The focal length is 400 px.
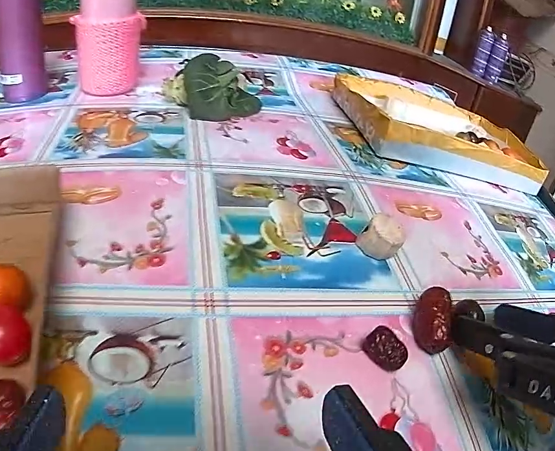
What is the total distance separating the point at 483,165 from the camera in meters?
0.451

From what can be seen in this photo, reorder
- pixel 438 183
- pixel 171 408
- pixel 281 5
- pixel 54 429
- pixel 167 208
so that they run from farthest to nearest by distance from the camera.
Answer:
pixel 281 5, pixel 438 183, pixel 167 208, pixel 171 408, pixel 54 429

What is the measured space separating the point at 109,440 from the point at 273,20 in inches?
52.96

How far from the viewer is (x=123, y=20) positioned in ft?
1.288

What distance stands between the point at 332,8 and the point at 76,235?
1.392 metres

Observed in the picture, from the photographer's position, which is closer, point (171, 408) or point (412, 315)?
point (171, 408)

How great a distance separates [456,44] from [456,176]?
1.416m

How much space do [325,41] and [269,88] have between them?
895 mm

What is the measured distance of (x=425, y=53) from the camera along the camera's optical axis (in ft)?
4.623

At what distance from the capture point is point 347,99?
49.8 cm

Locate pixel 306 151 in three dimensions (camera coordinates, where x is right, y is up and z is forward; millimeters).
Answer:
(31, 75, 399)

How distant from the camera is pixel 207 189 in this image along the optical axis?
313 millimetres

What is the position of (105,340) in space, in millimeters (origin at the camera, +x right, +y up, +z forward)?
(-89, -59, 188)

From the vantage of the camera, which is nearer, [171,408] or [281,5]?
[171,408]

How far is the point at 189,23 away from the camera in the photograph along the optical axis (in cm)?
115.8

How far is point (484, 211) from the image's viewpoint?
1.320ft

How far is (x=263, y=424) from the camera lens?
0.563ft

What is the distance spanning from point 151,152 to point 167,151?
0.014 meters

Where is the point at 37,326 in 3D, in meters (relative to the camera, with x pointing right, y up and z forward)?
(-0.104, -0.043, 0.147)

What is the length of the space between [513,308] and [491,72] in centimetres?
150.2

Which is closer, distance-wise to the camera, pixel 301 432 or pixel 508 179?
pixel 301 432

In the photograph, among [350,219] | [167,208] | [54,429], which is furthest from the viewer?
[350,219]

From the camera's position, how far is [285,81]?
22.28 inches
